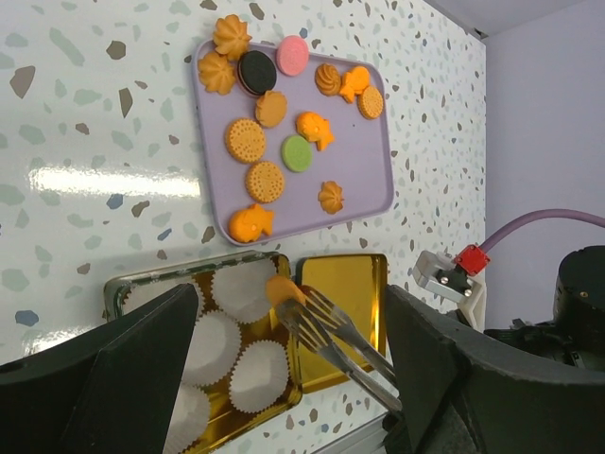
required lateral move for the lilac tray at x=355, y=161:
right
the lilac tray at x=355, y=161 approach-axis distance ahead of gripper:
13.7 inches
